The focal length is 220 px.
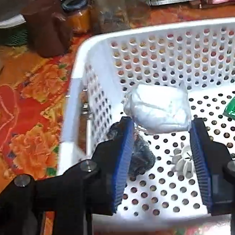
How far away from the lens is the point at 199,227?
0.742ft

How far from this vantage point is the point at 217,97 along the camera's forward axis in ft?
0.985

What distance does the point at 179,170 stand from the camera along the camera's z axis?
0.257 meters

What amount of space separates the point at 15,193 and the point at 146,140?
0.762 ft

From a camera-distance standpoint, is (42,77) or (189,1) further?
(189,1)

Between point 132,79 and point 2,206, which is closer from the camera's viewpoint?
point 2,206

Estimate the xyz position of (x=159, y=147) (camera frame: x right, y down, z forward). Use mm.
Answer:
(52, 39, 285)

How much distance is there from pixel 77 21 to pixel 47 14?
3.09 inches

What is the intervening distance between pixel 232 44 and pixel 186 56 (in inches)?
2.55

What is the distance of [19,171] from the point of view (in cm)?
31.5

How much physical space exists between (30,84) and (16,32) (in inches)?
6.43

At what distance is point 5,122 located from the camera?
37.3cm

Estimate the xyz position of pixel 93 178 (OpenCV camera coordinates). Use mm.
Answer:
(-9, 23, 80)

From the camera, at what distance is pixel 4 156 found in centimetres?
33.3

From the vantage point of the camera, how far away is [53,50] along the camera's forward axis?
434mm

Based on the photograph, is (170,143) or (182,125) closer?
(182,125)

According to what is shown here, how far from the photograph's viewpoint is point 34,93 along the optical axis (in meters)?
0.398
